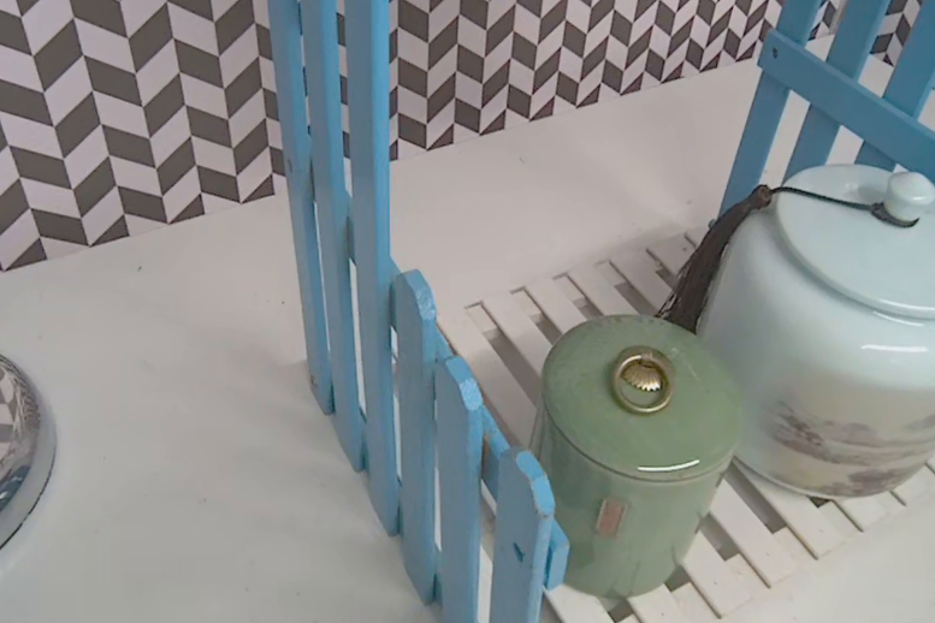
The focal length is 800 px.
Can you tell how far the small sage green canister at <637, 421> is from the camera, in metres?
0.316 metres
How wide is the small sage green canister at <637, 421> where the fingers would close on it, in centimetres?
7.3 centimetres
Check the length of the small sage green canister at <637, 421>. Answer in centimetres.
11.5 centimetres
